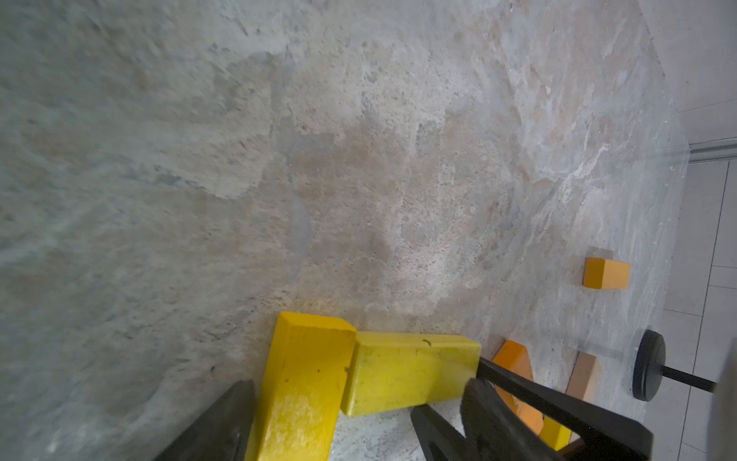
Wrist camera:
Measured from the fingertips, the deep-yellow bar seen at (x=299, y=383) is 0.022 metres away.
